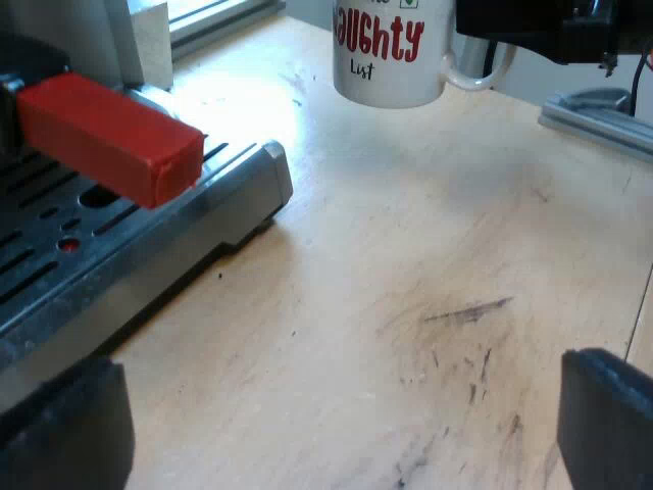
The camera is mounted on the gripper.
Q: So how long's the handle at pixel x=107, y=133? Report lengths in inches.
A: 1.9 inches, roughly.
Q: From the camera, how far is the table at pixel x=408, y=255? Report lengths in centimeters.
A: 43.1 centimeters, roughly.
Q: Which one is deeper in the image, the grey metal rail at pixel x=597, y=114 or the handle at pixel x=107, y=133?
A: Looks like the grey metal rail.
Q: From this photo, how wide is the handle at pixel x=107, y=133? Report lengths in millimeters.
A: I'd put it at 24 millimeters.
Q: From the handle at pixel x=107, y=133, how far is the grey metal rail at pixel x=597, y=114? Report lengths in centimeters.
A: It comes to 53.5 centimeters.
